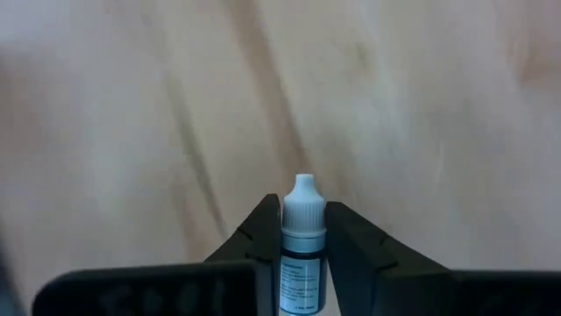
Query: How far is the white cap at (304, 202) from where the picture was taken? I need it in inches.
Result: around 3.7 inches
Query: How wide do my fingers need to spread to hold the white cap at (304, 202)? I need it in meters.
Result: around 0.014 meters
